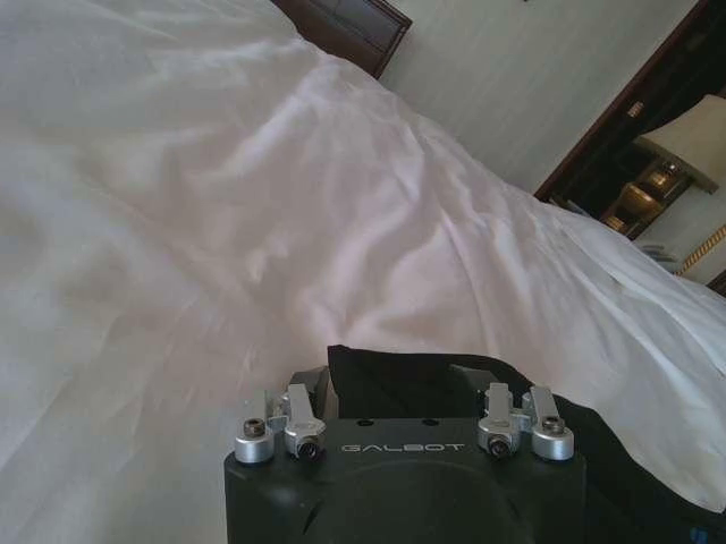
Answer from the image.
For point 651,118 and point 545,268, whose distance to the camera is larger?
point 651,118

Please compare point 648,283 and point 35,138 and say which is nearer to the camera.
point 35,138

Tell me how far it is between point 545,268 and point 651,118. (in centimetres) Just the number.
317.2

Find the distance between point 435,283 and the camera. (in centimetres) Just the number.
34.2

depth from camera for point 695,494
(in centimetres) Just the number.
33.8

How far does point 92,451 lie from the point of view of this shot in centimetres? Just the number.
12.2

